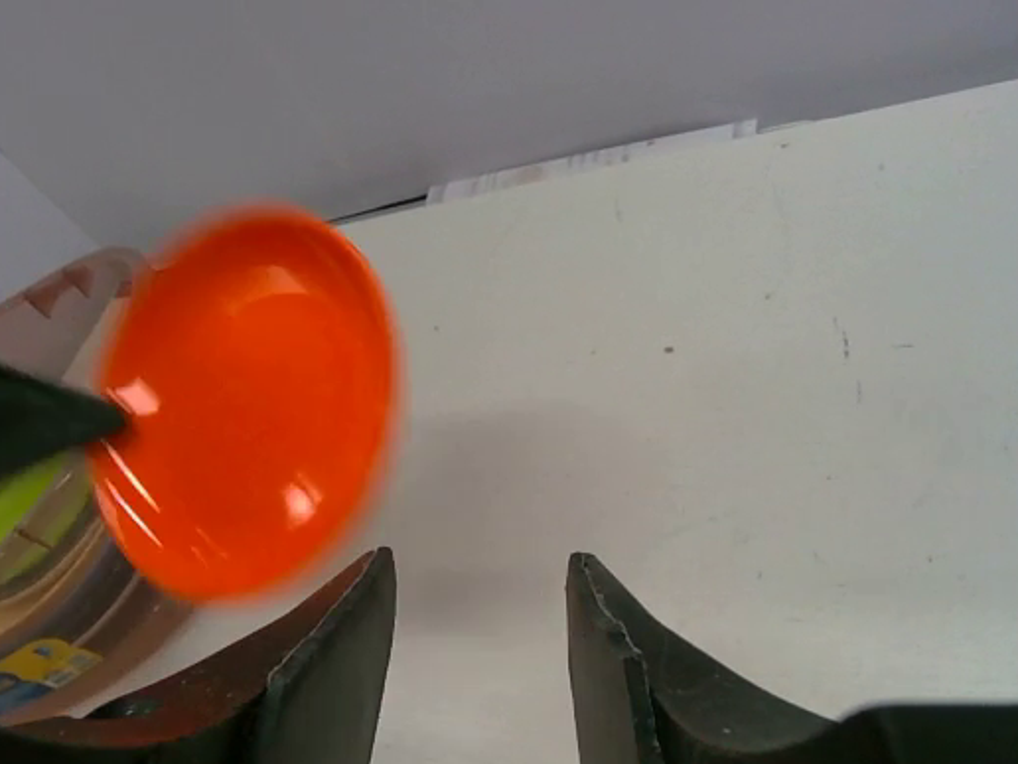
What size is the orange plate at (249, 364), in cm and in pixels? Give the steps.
Real size: about 14.4 cm
Opposite edges: (222, 597), (270, 209)
Size in the image = sqrt((270 - 222)^2 + (597 - 209)^2) = 391 px
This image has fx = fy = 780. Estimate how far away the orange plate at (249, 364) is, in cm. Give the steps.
Depth = focal length * real size / size in the image = 780 * 14.4 / 391 = 28.7 cm
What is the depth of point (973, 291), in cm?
45.4
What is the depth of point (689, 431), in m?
0.482
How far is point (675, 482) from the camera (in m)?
0.466
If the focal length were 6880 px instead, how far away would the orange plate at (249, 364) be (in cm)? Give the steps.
Depth = focal length * real size / size in the image = 6880 * 14.4 / 391 = 253.4 cm
